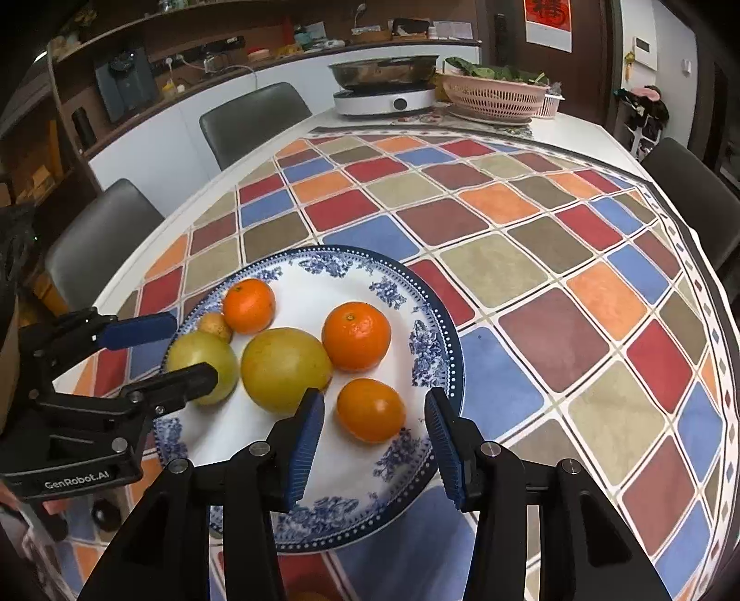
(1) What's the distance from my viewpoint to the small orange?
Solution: I'd say 5.1 inches.
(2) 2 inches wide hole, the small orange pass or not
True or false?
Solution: True
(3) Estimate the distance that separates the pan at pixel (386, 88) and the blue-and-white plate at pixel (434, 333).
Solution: They're about 22.9 inches apart.
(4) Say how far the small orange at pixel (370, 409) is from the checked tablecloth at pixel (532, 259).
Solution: The distance is about 7.1 inches.
